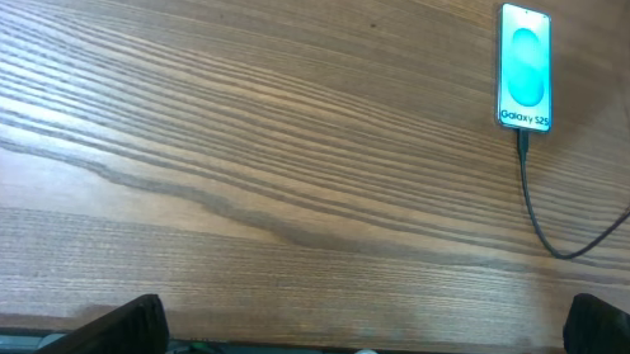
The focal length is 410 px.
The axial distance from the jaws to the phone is 405 millimeters.
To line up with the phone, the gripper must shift right.
